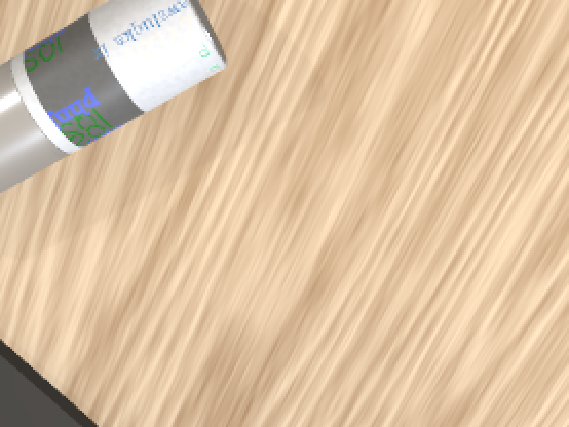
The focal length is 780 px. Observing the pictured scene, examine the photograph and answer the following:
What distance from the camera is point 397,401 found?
12.7 centimetres

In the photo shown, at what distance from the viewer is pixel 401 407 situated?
0.418ft

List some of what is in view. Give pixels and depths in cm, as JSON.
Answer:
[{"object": "battery", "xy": [38, 107], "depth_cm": 9.4}]

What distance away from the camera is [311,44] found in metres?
0.11

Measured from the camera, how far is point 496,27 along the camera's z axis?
109mm

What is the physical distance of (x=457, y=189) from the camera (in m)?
0.12

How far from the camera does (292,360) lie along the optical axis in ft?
0.41
